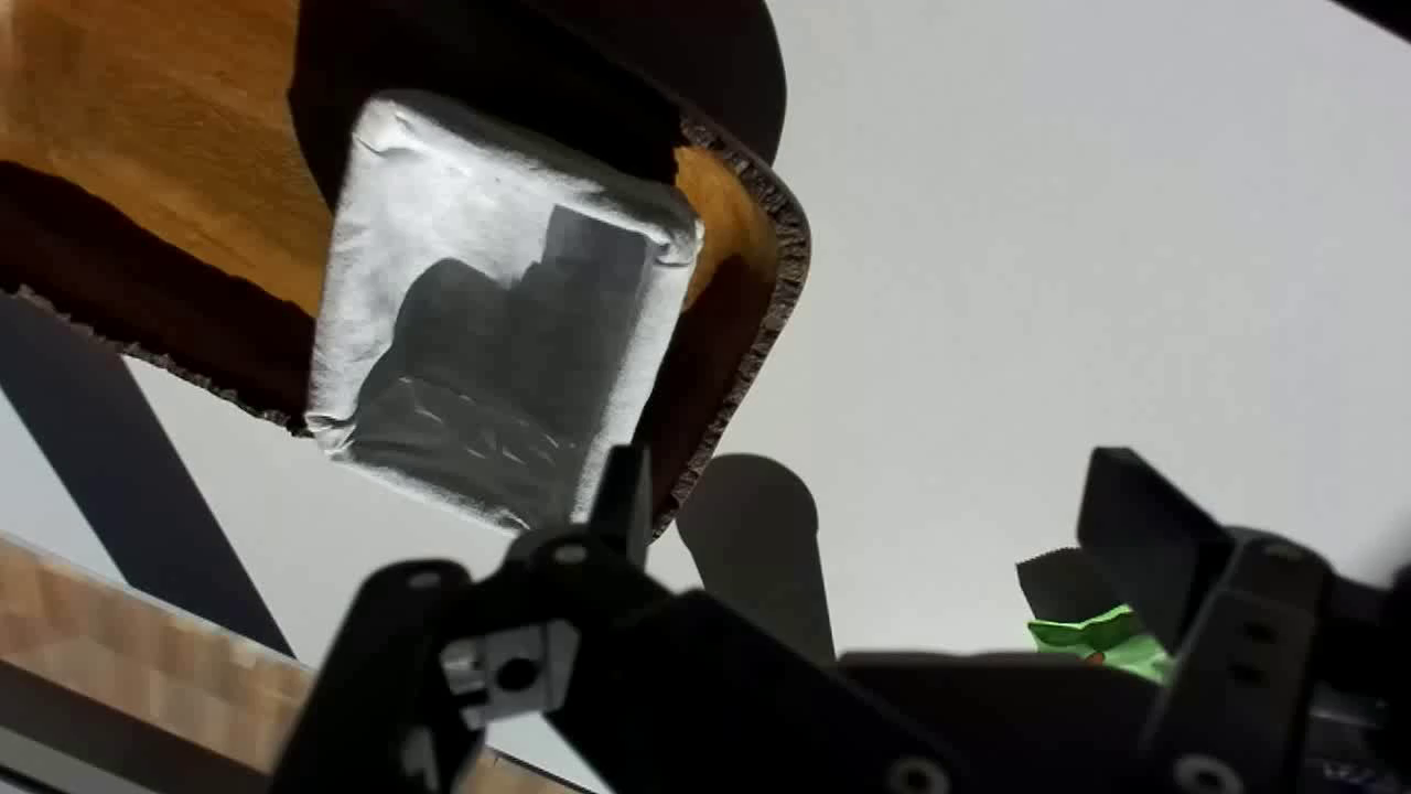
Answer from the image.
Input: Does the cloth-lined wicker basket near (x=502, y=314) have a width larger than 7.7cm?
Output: yes
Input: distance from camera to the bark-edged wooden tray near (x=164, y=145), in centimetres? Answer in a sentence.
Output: The depth of the bark-edged wooden tray near (x=164, y=145) is 43.4cm.
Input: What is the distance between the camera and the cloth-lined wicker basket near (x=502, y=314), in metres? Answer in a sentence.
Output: The camera sees the cloth-lined wicker basket near (x=502, y=314) at a depth of 0.429m.
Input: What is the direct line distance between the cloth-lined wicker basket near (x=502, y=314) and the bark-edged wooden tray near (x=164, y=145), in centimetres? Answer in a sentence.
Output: The real-world distance between the cloth-lined wicker basket near (x=502, y=314) and the bark-edged wooden tray near (x=164, y=145) is approximately 20.4cm.
